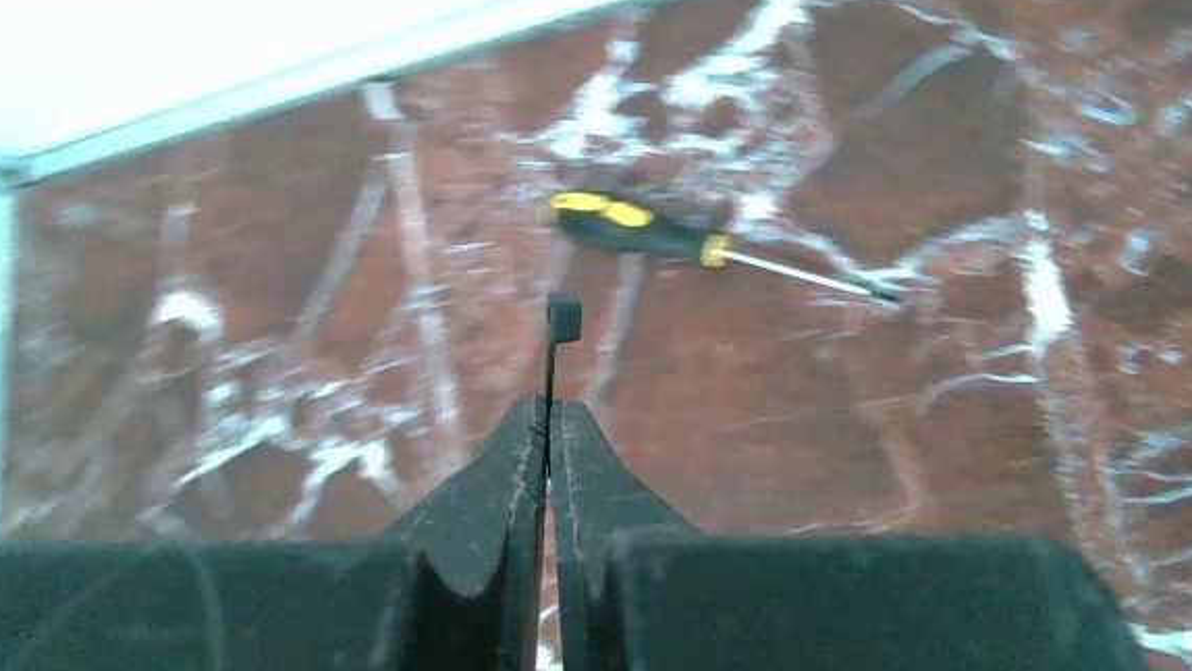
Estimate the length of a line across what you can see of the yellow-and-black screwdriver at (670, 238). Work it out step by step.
Physical size: about 15.5 cm
Endpoints: (547, 205), (896, 300)
Size in the image = sqrt((896 - 547)^2 + (300 - 205)^2) = 362 px
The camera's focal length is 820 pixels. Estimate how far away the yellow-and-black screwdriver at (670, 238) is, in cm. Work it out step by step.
Depth = focal length * physical size / size in the image = 820 * 15.5 / 362 = 35.1 cm
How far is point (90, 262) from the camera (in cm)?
59.5
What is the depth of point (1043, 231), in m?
0.297
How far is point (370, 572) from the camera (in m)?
0.033
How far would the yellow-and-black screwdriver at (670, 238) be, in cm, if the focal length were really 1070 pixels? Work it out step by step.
Depth = focal length * physical size / size in the image = 1070 * 15.5 / 362 = 45.8 cm
